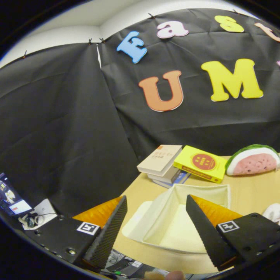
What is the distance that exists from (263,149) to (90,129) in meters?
1.08

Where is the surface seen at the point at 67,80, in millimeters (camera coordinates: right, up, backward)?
(-581, 511, -734)

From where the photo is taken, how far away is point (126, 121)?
1.07m

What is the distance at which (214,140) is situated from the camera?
0.76 m

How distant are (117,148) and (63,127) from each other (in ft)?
1.57

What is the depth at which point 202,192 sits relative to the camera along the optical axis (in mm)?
348

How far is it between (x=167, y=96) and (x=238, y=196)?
0.83m

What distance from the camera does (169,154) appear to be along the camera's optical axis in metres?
0.70

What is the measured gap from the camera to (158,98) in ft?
2.87

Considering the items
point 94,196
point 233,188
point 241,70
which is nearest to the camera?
point 233,188

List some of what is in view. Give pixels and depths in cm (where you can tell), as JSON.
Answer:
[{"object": "small screen", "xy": [8, 196]}, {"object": "watermelon plush", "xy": [252, 160], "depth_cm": 39.3}, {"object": "yellow book", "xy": [202, 163], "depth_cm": 55.4}, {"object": "wooden table", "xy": [267, 190]}, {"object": "open cream storage box", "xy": [175, 217], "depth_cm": 37.2}]

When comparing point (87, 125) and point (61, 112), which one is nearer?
point (61, 112)

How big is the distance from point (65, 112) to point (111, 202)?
33.40 inches

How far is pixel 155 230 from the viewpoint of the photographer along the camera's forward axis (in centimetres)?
27.4

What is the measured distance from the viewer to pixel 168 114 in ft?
2.90

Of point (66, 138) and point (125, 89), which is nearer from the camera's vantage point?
point (66, 138)

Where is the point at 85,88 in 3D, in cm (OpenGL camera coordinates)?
(-44.9, 46.1, -84.6)

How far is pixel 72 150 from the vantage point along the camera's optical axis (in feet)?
2.53
